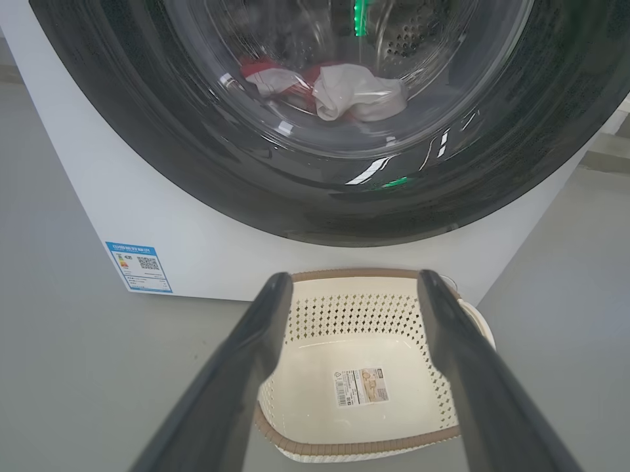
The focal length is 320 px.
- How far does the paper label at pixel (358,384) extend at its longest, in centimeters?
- End to end, the paper label at pixel (358,384) spans about 8.1cm.
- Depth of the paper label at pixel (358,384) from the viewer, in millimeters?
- The distance from the camera to the paper label at pixel (358,384) is 509mm.
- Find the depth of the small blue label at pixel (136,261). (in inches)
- From the viewpoint of this photo, the small blue label at pixel (136,261) is 18.8in away.
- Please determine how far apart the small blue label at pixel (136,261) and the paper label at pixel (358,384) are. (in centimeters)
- Straight-line distance, the small blue label at pixel (136,261) to the paper label at pixel (358,384): 38.9cm.
